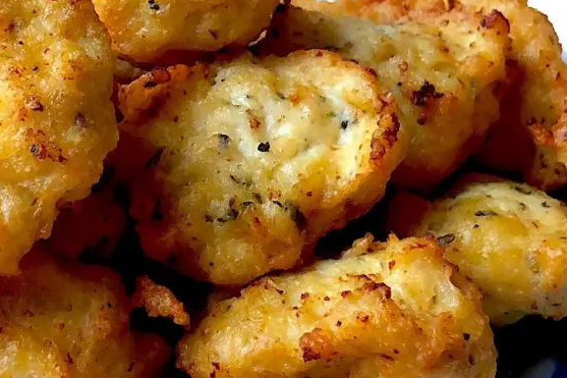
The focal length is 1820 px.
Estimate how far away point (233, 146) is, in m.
0.290
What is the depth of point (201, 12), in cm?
29.5
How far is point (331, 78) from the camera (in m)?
0.296
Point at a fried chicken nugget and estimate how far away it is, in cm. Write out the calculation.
Position in the image: (347, 341)
Opposite edges: (177, 362), (488, 325)
Size in the image = √((488 - 177)² + (362 - 325)²) = 313 px
Real size ≈ 4.8 cm
Depth = focal length × real size / size in the image = 1820 × 4.8 / 313 = 27.9 cm
